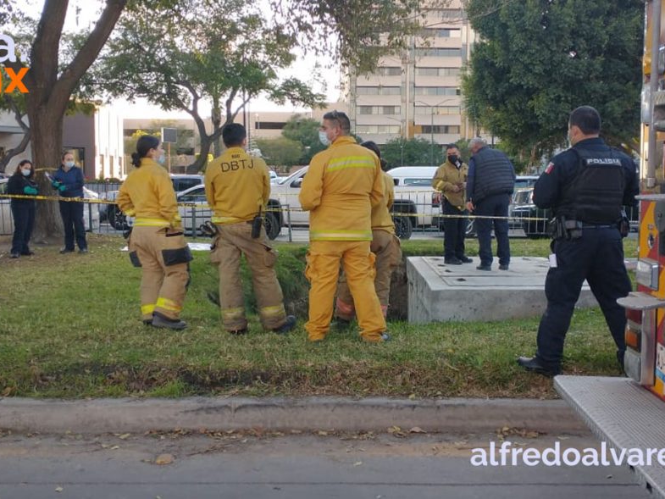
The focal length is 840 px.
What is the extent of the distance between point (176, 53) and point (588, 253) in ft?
95.7

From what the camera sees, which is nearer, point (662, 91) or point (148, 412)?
point (662, 91)

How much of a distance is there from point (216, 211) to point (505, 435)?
10.2 ft

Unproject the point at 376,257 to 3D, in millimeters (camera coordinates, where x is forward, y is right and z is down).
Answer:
(7862, 413, 72)

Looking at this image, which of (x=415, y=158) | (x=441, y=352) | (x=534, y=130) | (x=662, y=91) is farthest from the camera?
(x=415, y=158)

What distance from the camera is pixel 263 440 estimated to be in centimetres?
534

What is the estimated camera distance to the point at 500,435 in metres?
5.37

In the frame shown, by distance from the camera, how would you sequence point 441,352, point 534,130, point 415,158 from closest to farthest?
1. point 441,352
2. point 534,130
3. point 415,158

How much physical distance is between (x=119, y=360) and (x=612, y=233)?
3.58m

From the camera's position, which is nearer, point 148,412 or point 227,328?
point 148,412

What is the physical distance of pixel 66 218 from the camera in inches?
535

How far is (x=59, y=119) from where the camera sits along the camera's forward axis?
1503 cm

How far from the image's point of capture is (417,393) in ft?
18.7

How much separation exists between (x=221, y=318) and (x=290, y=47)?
22.6 feet

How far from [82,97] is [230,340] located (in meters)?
28.9

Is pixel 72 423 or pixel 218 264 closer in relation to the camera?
pixel 72 423

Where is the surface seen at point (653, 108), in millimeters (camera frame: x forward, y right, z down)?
(3848, 1487, -651)

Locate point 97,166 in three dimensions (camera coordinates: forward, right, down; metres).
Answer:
(60.64, -16.75, -5.93)

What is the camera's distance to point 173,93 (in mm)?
36054

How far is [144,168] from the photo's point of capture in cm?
732

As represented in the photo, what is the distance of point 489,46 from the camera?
87.4ft

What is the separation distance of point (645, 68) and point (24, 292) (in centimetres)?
729

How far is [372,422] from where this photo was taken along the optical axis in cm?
546
